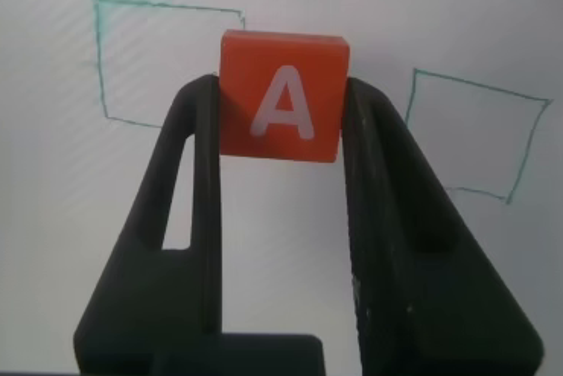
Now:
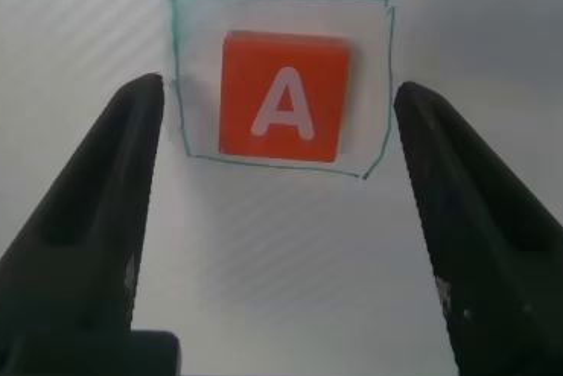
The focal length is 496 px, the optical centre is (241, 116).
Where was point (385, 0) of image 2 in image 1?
[238, 13]
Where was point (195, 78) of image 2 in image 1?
[112, 62]
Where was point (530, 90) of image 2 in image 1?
hidden
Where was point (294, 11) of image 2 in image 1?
[178, 18]
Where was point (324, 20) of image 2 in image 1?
[198, 25]
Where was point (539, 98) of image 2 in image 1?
hidden
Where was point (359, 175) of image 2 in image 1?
hidden
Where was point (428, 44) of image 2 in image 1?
hidden
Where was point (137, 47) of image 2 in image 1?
[72, 39]
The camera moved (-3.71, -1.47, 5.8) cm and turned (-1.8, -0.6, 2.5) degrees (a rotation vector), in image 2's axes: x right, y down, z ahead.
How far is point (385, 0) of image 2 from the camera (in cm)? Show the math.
Same point in image 1: (238, 13)
Lens distortion: small
With the camera's turn undone = (238, 13) rotated by (1.8, 0.6, -2.5) degrees = (238, -3)
Parallax in x = 238 − 385 = -147 px
Pixels from centre = 238 − 241 = -3 px
Depth = (focal length × move right − pixels from centre × move ahead) ÷ parallax = (496 × (-3.71) − (-3) × 5.8) ÷ (-147) = (-1840.16 − (-17.4)) ÷ (-147) = -1822.76 ÷ (-147) = 12.4 cm
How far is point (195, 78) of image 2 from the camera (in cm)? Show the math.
Same point in image 1: (112, 62)
Lens distortion: small
With the camera's turn undone = (112, 62) rotated by (1.8, 0.6, -2.5) degrees = (114, 52)
Parallax in x = 114 − 195 = -81 px
Pixels from centre = 114 − 241 = -127 px
Depth = (focal length × move right − pixels from centre × move ahead) ÷ parallax = (496 × (-3.71) − (-127) × 5.8) ÷ (-81) = (-1840.16 − (-736.6)) ÷ (-81) = -1103.56 ÷ (-81) = 13.6 cm
